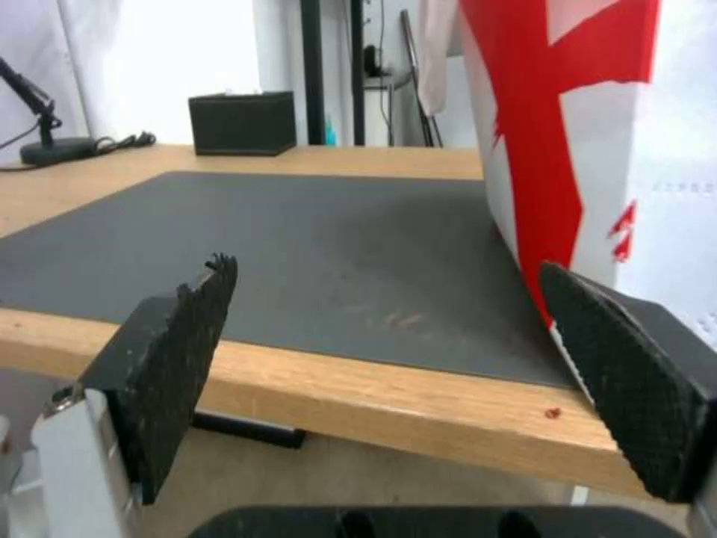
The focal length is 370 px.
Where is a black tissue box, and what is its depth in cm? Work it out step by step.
Pixel: (230, 124)
Opposite edges: (192, 126), (294, 123)
Span in the image = √((294 - 192)² + (126 - 123)²) = 102 px
Real span ≈ 22.7 cm
Distance from the camera = focal length · real span / span in the image = 370 · 22.7 / 102 = 82.3 cm
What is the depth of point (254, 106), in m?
0.776
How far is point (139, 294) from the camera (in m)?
0.346
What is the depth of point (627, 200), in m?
0.184
